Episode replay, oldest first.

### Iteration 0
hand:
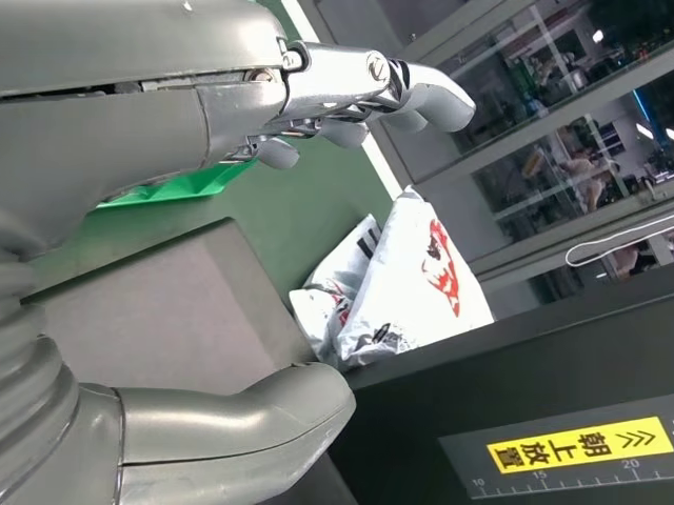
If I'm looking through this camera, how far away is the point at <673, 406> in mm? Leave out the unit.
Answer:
216
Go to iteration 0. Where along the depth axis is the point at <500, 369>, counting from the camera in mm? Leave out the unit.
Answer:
250
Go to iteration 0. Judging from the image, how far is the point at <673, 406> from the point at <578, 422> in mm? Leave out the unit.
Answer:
44

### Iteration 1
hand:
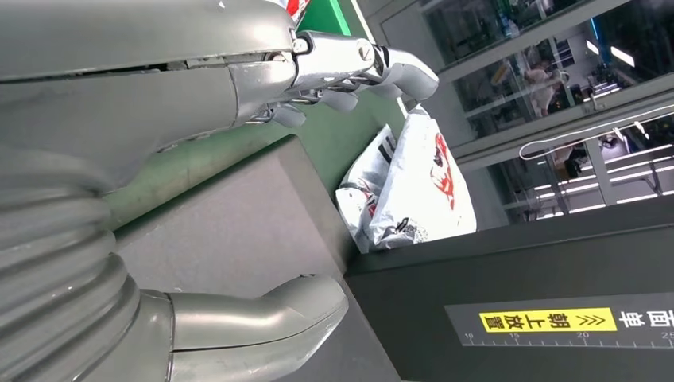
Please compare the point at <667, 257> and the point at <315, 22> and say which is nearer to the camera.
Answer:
point at <667, 257>

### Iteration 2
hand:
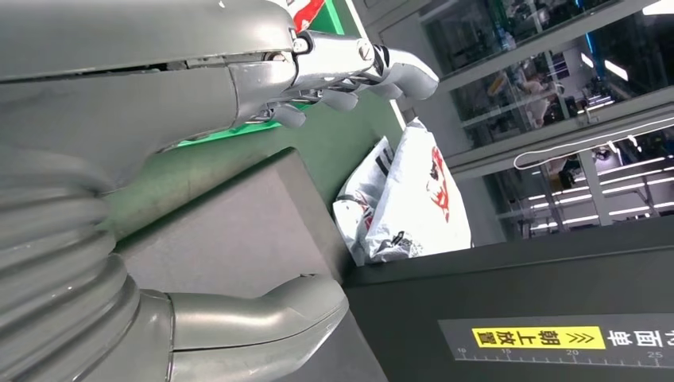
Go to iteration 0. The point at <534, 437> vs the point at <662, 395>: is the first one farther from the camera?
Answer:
Yes
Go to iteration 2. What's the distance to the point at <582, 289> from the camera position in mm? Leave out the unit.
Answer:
239
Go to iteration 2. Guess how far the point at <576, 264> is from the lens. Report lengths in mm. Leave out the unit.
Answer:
234
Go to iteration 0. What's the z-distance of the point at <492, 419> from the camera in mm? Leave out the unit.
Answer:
262
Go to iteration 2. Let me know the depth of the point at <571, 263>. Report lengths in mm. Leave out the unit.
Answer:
235
